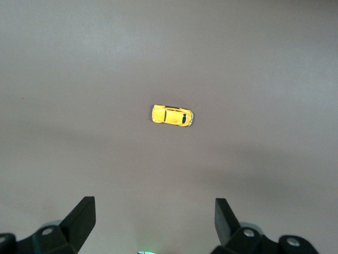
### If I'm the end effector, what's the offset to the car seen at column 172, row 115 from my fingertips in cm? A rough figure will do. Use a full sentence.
The hand-frame displacement from the fingertips to the car seen at column 172, row 115 is 2cm to the right, 5cm up and 37cm forward.

